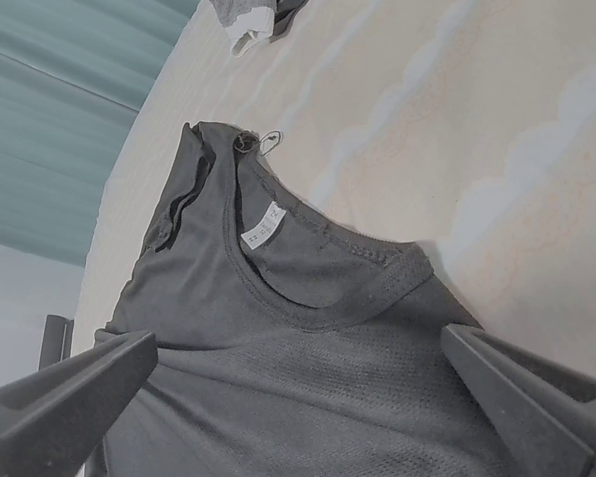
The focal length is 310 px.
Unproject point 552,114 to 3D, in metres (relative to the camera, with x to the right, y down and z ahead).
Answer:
(0.088, -0.038, 0.083)

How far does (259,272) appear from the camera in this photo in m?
0.20

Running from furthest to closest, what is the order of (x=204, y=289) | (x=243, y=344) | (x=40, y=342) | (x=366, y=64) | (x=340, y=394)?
(x=40, y=342)
(x=204, y=289)
(x=243, y=344)
(x=366, y=64)
(x=340, y=394)

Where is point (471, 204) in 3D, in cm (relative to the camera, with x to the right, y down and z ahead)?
(6.3, -1.0, 10.4)

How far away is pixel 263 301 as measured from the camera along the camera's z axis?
0.18 metres

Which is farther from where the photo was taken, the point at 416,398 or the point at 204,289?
the point at 204,289

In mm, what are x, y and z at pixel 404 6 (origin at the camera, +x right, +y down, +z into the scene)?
(64, -132, 144)

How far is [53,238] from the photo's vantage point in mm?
2056

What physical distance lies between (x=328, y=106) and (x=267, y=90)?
0.10 m

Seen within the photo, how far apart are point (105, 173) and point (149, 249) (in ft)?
5.91

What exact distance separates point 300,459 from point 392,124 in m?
0.16

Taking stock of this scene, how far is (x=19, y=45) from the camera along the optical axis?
3.258 ft

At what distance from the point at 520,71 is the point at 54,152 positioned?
217.4cm

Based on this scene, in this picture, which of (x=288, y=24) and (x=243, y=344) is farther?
(x=288, y=24)

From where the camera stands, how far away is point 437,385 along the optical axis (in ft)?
0.32

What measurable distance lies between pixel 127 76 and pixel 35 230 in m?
1.52

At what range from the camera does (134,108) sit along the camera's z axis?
148.3 centimetres

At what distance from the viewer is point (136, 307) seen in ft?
1.22

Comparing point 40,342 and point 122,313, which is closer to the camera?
point 122,313

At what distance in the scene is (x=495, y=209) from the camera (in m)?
0.10

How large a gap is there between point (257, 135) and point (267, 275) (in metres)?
0.12

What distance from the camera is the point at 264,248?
0.20 metres

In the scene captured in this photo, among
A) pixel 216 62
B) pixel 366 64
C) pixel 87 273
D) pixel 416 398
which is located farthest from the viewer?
pixel 87 273
